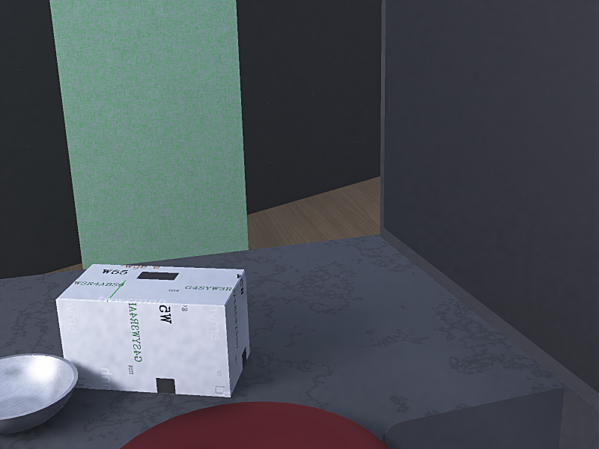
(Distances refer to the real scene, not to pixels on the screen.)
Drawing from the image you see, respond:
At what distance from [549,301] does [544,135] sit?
0.096m

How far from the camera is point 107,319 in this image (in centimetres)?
59.9

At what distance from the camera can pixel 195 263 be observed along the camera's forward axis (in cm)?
86.2

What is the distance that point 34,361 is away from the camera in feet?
2.037

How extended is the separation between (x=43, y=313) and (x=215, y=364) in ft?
0.781

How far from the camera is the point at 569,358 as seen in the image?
0.454 meters

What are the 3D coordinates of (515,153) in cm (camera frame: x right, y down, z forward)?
(12.9, -4.2, 48.0)

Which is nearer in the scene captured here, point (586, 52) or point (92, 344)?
point (586, 52)

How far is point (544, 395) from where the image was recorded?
579mm

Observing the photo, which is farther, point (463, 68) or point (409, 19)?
point (409, 19)

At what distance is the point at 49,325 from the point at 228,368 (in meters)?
0.220

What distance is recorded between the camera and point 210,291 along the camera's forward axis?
605 mm

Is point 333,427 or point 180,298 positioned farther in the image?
point 180,298

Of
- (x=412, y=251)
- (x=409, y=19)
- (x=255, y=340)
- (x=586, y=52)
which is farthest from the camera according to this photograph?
(x=255, y=340)

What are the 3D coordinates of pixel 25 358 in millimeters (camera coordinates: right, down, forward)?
(-211, 104, 621)

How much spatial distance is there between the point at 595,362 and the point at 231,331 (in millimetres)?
271

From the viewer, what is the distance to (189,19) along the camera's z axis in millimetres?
2558

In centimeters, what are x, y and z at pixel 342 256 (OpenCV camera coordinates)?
(4.7, 3.4, 87.1)

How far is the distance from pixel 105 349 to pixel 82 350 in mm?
18

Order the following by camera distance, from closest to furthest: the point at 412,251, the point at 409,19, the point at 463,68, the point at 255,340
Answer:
the point at 463,68 → the point at 409,19 → the point at 412,251 → the point at 255,340

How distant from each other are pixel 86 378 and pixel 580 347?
367 millimetres

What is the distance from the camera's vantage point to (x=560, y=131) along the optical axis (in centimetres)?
43.6

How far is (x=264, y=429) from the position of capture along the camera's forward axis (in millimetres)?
547
